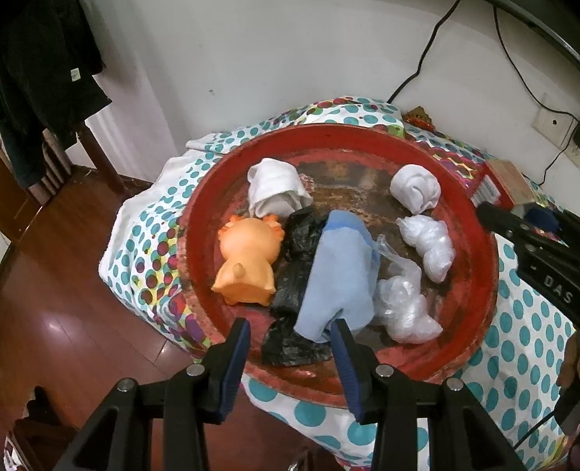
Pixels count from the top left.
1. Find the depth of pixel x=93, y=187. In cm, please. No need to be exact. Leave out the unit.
130
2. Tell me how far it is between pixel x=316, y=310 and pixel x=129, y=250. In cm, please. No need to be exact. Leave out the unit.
41
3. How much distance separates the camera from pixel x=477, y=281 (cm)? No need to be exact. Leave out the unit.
19
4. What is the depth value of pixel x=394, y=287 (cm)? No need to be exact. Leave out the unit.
16
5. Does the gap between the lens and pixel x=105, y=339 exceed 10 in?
Yep.
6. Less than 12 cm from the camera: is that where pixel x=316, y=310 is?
Nope.
